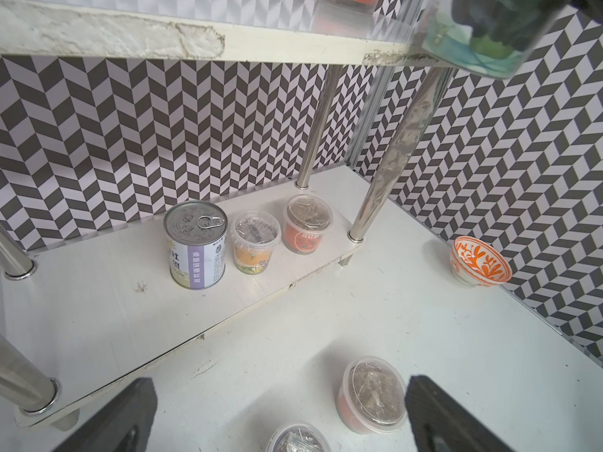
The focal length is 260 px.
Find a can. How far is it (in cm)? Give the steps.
Location: (195, 242)
Opposite edges: (191, 288), (197, 200)
Size in the image = sqrt((197 - 191)^2 + (288 - 200)^2) = 88 px
Physical size ≈ 10.8 cm
Depth = focal length * physical size / size in the image = 260 * 10.8 / 88 = 31.9 cm
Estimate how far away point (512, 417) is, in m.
0.385
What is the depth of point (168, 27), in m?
0.117
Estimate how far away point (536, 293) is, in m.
0.586
